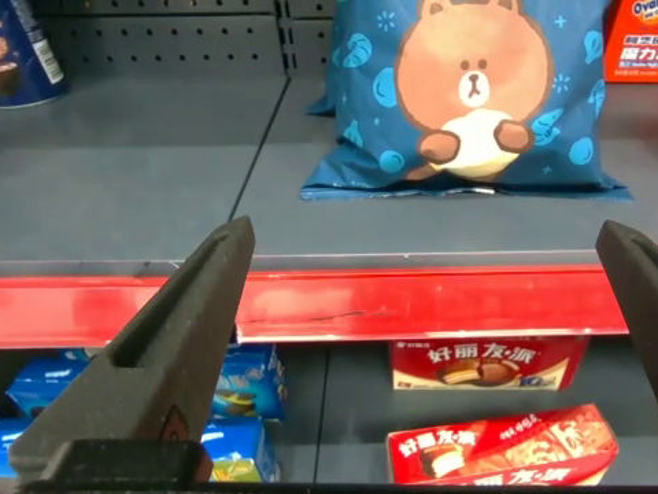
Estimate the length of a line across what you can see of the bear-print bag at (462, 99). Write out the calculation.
Real span ≈ 16.3 cm
Edges: (333, 99), (603, 99)
Span in the image = 603 - 333 = 270 px
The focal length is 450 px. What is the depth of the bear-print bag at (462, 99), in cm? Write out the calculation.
Distance = focal length · real span / span in the image = 450 · 16.3 / 270 = 27.2 cm
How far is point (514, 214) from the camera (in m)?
0.280
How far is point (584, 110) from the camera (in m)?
0.261
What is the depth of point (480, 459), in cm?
45.8
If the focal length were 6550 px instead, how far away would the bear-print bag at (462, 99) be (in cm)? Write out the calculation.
Distance = focal length · real span / span in the image = 6550 · 16.3 / 270 = 395.4 cm
